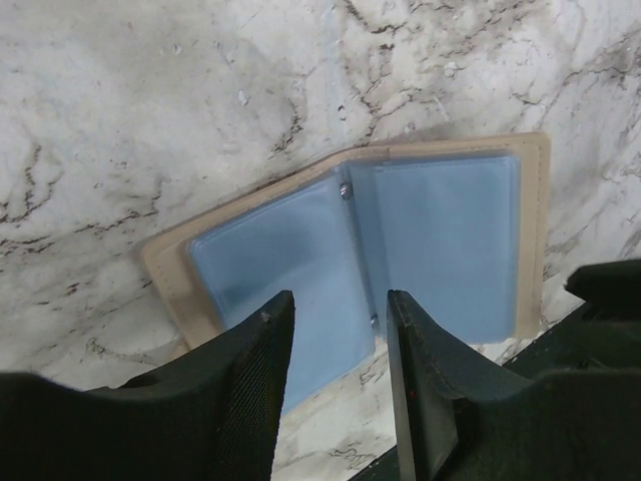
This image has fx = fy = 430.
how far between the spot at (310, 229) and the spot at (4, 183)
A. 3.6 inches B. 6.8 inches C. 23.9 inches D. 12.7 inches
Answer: A
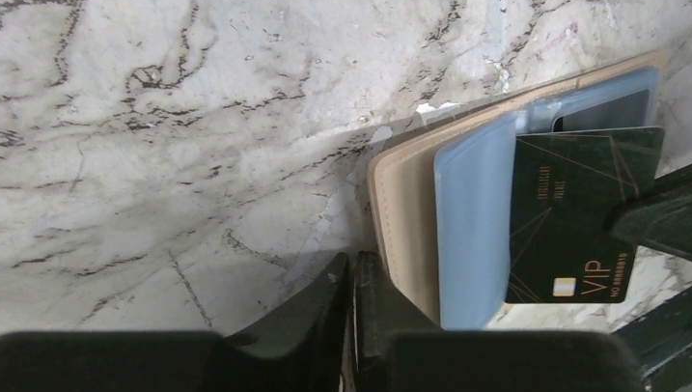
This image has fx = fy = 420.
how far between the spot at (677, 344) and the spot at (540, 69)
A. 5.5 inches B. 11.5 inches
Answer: B
